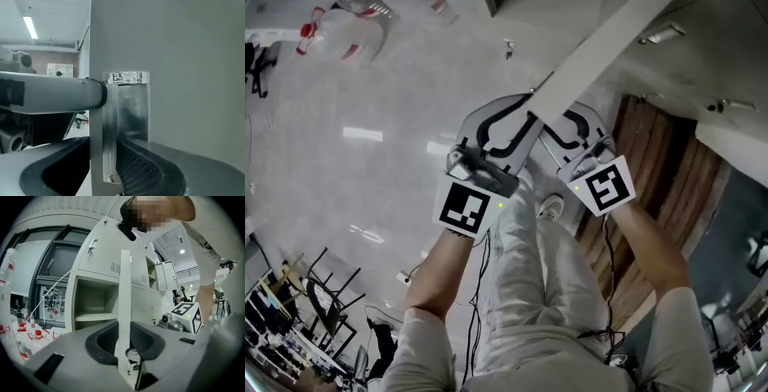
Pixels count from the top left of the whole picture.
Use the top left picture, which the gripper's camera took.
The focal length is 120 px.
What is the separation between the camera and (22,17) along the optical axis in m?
1.799

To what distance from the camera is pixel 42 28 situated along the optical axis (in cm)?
244.4

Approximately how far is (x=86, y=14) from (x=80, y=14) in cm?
15.7

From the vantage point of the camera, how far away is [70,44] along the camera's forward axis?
3760 millimetres

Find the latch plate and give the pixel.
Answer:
[128, 106]

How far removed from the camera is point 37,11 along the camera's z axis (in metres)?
1.773

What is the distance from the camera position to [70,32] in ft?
9.672

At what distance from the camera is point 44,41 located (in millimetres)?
3131

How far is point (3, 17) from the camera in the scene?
1.507 m

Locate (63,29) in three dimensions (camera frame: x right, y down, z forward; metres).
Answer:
(-1.700, -1.985, 2.750)

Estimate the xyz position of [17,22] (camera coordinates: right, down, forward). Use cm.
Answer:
(-267.9, -189.9, 188.6)

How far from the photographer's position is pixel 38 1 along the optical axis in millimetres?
1508
